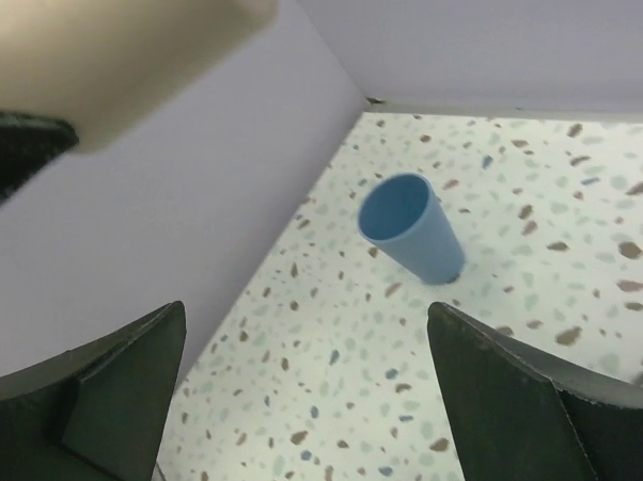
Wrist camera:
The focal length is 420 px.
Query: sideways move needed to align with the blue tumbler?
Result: Right by 11.0 centimetres.
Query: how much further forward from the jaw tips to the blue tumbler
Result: 27.6 centimetres.
